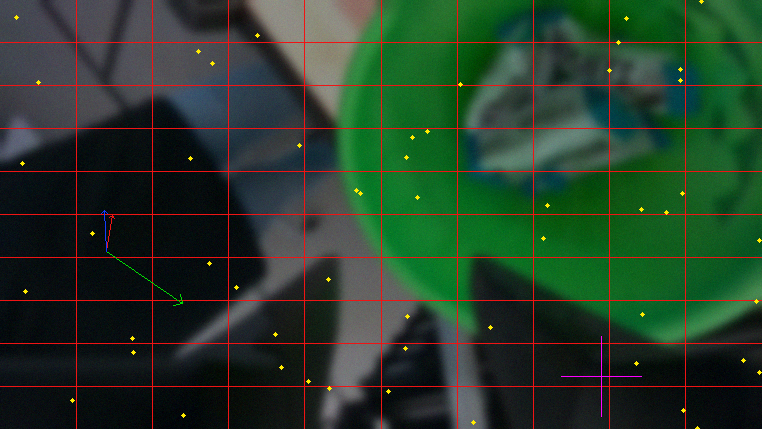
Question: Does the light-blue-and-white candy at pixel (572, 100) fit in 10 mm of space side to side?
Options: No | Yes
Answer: No

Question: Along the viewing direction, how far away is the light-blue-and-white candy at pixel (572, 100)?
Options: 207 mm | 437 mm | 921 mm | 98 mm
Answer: 207 mm

